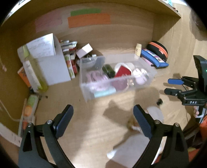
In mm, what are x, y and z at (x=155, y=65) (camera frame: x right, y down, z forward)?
(283, -99, 358)

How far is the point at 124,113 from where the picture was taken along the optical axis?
0.213 meters

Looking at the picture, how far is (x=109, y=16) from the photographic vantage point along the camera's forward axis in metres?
0.295

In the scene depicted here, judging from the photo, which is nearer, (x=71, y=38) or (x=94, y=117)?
(x=94, y=117)

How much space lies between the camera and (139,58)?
31.8 centimetres

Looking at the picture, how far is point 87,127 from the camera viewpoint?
0.606ft

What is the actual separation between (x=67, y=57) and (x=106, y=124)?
0.914 feet

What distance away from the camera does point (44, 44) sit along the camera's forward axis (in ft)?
0.563

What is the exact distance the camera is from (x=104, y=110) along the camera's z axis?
224 millimetres

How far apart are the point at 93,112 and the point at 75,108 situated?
61 mm

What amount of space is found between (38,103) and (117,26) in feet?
1.706

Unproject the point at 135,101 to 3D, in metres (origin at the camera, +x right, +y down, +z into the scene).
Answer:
(0.103, 0.059, 0.238)

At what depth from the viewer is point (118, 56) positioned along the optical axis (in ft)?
1.099

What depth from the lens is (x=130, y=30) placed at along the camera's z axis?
366 millimetres

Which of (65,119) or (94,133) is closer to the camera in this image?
(65,119)

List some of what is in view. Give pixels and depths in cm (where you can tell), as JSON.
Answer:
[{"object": "green bottle", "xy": [108, 70], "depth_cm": 28.6}, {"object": "white folder", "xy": [51, 67], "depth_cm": 26.7}, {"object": "clear plastic bin", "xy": [152, 75]}, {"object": "white box", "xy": [84, 51], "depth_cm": 32.3}, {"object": "red box", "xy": [123, 71], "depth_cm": 25.7}]

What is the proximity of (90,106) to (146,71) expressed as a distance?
0.821 feet

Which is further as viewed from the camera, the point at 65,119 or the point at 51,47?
the point at 51,47
